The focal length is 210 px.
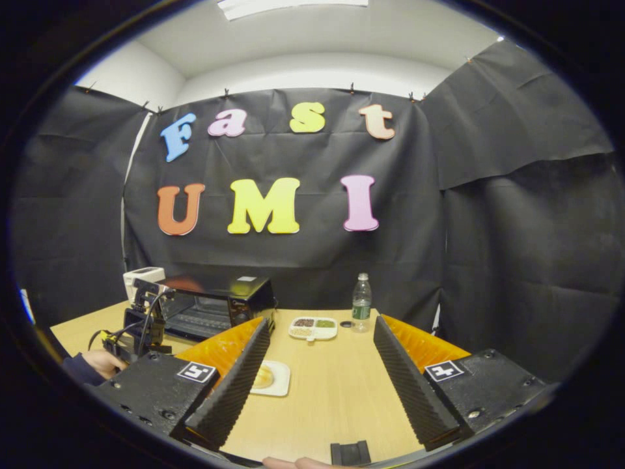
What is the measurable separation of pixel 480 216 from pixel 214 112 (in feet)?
5.181

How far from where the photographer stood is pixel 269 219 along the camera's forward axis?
3.229 feet

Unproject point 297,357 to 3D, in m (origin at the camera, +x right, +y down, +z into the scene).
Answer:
(-0.043, 0.373, 0.466)

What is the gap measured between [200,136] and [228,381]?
134.9 centimetres

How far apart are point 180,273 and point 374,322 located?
3.236 feet

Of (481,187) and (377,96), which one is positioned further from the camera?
(377,96)

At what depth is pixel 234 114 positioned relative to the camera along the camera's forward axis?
99.3 centimetres

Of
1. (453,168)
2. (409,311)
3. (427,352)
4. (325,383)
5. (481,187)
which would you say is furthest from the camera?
(409,311)

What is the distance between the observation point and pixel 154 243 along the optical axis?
94.7 centimetres

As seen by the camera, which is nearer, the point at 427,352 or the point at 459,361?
the point at 459,361

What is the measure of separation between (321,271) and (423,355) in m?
0.878

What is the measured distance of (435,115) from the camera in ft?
2.805

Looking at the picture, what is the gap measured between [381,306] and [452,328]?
405 millimetres

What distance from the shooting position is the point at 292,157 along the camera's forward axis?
3.305 ft

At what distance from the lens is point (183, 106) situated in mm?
990

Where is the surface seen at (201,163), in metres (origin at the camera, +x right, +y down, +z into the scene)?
(-0.621, -0.448, 0.981)

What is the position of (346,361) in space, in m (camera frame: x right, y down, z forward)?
(0.085, 0.372, 0.438)

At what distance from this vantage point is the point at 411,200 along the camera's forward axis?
0.956 meters

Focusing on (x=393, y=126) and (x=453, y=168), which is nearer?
(x=453, y=168)

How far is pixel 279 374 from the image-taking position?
0.377 metres

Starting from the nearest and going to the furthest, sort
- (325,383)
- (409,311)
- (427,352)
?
(427,352)
(325,383)
(409,311)

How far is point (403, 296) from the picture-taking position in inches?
36.18
